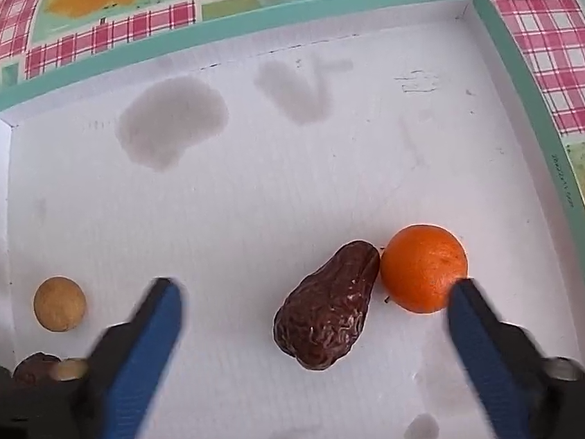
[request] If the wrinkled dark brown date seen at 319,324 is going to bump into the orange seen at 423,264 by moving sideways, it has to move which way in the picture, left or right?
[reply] right
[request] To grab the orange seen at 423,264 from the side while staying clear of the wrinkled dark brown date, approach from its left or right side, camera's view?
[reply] right
